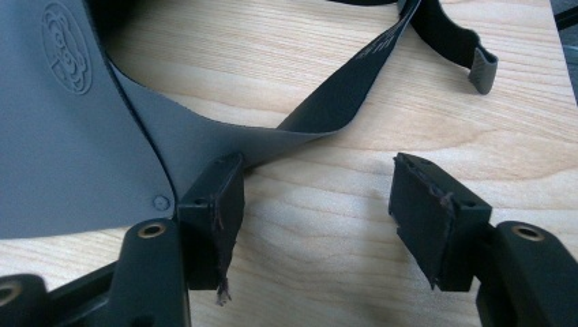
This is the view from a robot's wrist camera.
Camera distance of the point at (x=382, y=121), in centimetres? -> Around 15 centimetres.
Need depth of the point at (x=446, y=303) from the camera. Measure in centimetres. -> The depth is 12 centimetres.
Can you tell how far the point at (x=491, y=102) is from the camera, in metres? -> It's 0.15 metres away.
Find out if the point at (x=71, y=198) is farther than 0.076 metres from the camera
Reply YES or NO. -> YES
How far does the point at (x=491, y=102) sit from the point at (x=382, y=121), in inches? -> roughly 2 inches
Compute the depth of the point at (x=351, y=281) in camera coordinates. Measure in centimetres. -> About 12 centimetres from the camera.
